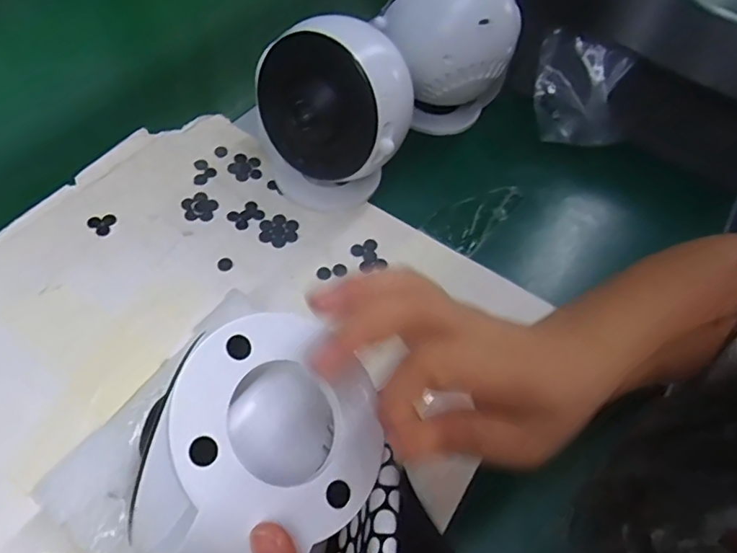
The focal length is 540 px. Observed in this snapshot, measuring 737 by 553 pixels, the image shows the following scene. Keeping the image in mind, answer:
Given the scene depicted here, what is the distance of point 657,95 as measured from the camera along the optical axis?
0.444 metres

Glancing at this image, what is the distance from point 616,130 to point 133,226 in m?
0.404

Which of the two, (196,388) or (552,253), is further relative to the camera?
(552,253)

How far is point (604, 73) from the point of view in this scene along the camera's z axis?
448mm

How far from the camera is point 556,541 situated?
38.6cm

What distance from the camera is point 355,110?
0.345 metres

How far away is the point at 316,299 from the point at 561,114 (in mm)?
360

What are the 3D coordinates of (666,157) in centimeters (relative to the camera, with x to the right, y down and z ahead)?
(26.5, -10.6, 47.9)

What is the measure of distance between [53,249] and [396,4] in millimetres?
308

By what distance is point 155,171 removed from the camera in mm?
413

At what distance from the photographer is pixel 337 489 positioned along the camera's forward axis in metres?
0.204

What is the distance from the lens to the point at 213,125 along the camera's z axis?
1.466 ft

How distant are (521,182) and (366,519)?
1.158 ft

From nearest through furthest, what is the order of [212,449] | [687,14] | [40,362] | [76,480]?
1. [212,449]
2. [76,480]
3. [40,362]
4. [687,14]

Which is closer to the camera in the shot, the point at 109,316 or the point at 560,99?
the point at 109,316

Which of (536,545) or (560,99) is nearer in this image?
(536,545)

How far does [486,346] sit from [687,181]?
1.298 feet

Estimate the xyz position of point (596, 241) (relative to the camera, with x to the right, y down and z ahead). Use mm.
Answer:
(186, -29, 439)

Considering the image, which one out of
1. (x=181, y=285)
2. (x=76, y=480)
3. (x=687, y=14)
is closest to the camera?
(x=76, y=480)

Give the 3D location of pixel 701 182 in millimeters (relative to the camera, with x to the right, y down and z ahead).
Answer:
(300, -85, 486)

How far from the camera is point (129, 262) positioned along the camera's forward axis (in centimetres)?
36.7

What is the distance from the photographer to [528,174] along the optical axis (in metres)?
0.478

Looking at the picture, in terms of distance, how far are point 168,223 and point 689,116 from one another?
430 mm
